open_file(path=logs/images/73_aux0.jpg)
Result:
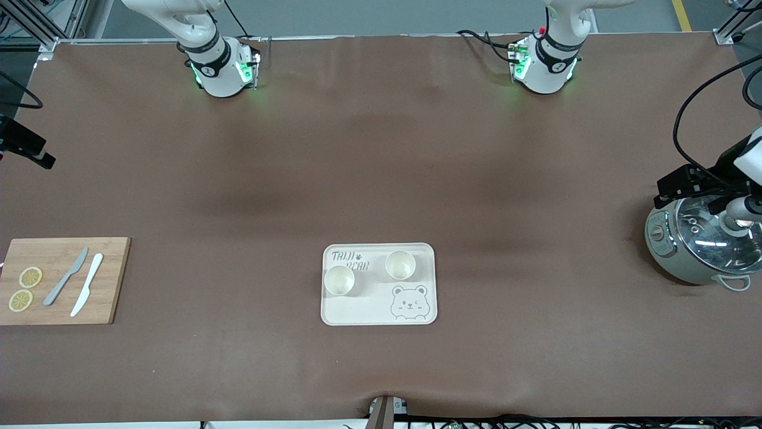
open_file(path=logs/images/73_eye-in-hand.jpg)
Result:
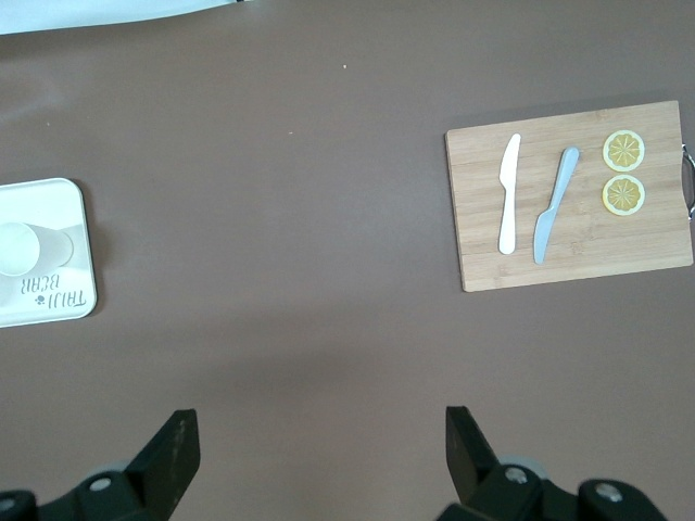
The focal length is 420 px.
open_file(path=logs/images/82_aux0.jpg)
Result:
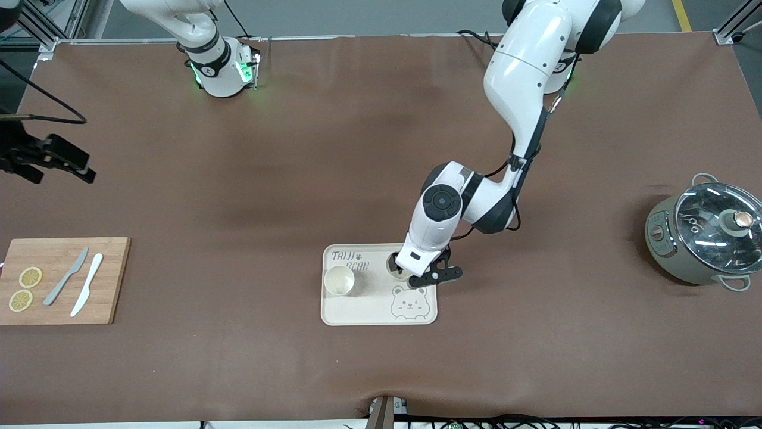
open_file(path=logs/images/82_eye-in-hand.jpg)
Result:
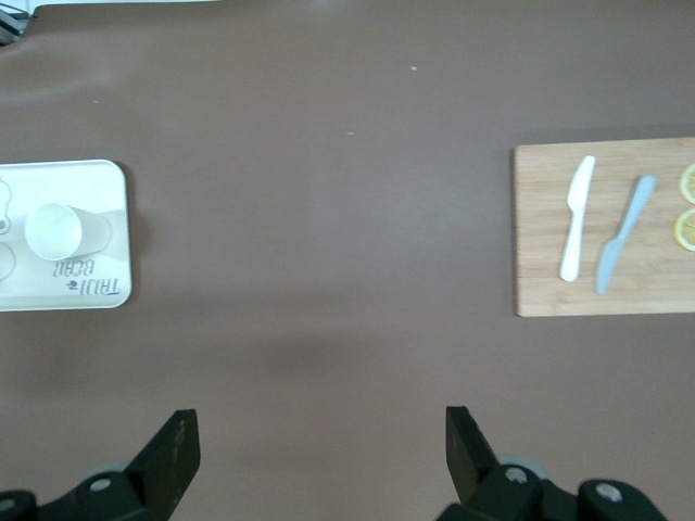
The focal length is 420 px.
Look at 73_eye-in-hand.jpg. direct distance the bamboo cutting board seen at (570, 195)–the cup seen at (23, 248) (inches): 31.1
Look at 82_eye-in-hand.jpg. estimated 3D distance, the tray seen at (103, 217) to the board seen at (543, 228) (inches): 25.2
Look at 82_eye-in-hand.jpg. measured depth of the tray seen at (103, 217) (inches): 24.6
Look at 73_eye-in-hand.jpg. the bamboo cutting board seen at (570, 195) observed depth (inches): 23.7
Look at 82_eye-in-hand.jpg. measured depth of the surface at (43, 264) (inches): 25.0
